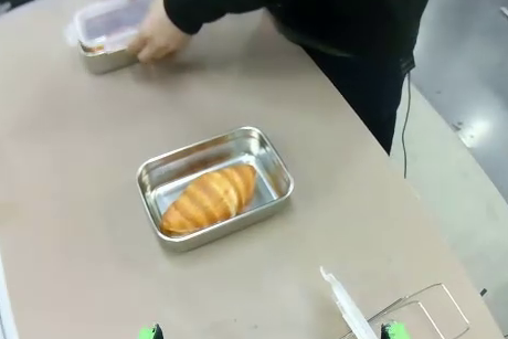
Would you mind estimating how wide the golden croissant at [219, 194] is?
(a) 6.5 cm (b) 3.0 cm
a
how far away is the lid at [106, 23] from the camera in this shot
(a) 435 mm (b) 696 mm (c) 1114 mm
b
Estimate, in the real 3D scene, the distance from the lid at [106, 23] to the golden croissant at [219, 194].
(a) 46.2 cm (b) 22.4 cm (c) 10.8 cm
a
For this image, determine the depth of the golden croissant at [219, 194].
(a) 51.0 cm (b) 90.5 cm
a
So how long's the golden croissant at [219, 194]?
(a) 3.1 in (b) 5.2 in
b
